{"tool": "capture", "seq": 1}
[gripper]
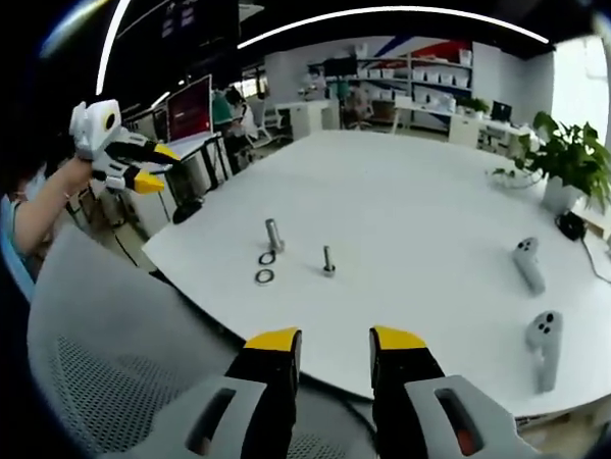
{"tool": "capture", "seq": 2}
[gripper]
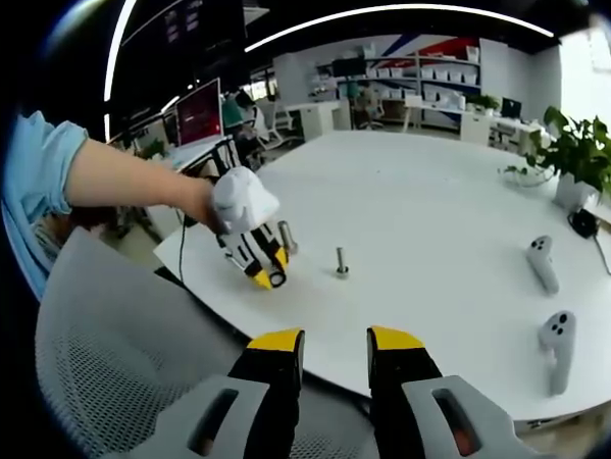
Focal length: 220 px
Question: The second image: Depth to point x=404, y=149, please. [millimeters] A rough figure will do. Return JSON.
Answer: {"result_mm": 801}

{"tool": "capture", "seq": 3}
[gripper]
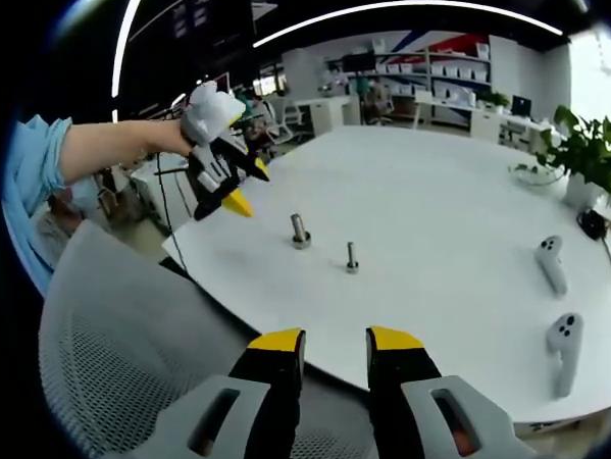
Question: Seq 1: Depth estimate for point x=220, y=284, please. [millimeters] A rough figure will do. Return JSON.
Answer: {"result_mm": 371}

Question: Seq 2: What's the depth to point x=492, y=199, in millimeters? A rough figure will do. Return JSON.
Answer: {"result_mm": 425}

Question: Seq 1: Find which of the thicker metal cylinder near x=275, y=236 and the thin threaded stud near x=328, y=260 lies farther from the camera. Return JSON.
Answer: {"result": "thicker metal cylinder"}

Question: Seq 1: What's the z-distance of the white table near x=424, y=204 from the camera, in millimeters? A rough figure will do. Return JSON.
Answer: {"result_mm": 475}

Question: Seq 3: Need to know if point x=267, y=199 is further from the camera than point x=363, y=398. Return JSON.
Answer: {"result": true}

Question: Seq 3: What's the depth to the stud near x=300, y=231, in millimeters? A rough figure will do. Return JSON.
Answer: {"result_mm": 398}

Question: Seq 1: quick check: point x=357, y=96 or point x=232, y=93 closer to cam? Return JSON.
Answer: {"result": "point x=232, y=93"}

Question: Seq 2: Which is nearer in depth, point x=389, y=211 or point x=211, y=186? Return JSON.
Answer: {"result": "point x=211, y=186"}

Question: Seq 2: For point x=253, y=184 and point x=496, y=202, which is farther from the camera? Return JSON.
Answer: {"result": "point x=496, y=202"}

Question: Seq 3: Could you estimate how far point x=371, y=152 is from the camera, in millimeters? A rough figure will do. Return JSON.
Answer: {"result_mm": 764}

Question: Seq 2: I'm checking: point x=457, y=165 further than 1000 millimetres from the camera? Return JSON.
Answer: {"result": false}

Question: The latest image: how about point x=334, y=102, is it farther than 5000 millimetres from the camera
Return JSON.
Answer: {"result": false}

